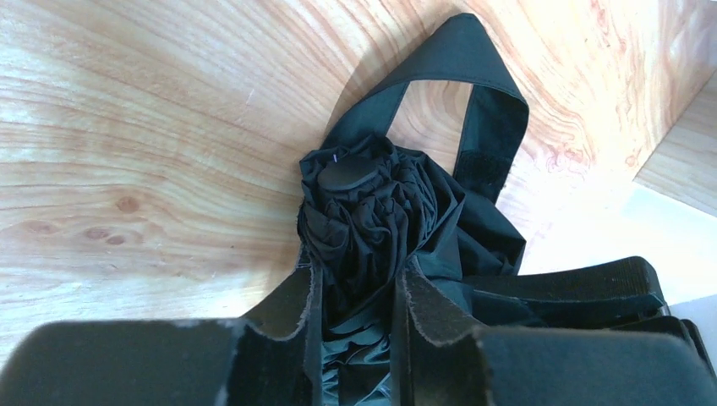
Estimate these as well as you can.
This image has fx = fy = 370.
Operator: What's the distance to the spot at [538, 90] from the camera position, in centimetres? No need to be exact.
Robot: Around 21 cm
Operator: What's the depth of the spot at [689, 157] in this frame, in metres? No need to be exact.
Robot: Around 0.51 m
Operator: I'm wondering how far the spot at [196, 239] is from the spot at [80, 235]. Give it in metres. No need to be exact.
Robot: Around 0.03 m
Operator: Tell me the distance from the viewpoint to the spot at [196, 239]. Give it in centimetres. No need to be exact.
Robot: Around 12 cm
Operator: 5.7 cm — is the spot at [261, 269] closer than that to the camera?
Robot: No
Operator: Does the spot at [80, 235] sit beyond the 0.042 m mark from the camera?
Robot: Yes
